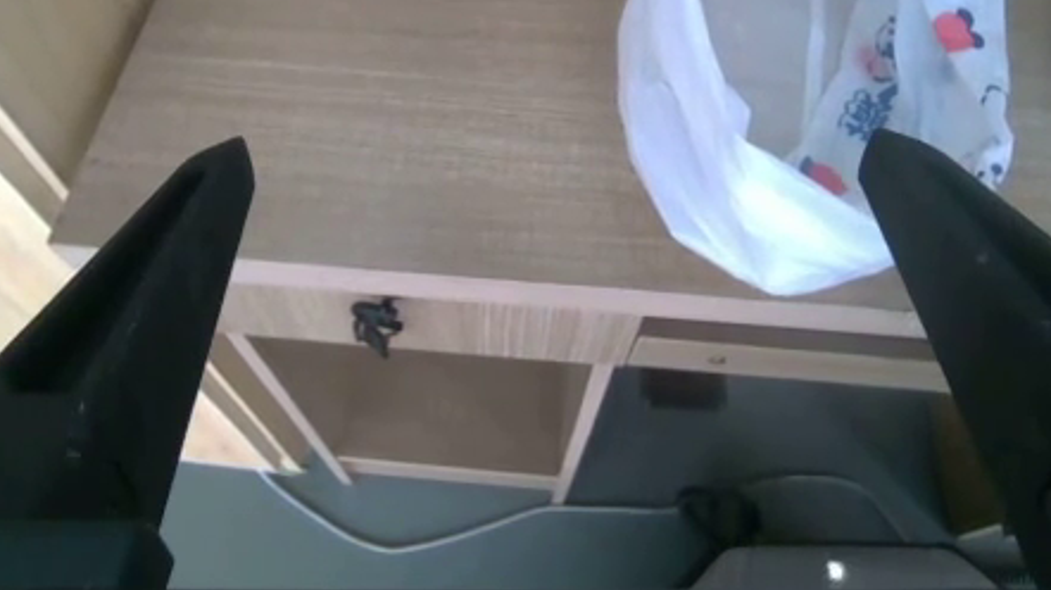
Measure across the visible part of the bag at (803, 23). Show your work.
True size ≈ 19.2 cm
Opposite edges: (621, 23), (1004, 23)
Size in pixels = 1004 - 621 = 383 px
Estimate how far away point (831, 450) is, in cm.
102.0
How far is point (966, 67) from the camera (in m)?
0.382
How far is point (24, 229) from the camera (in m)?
0.451
